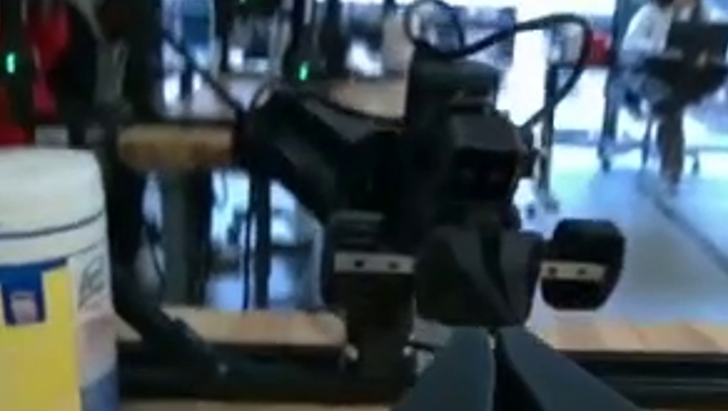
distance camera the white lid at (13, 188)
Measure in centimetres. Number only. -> 50.8
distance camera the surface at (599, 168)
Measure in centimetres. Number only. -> 426.6
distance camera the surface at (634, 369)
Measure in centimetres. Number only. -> 68.5
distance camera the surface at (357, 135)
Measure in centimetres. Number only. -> 63.8
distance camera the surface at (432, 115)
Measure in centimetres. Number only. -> 52.2
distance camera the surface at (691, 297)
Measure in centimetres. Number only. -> 277.8
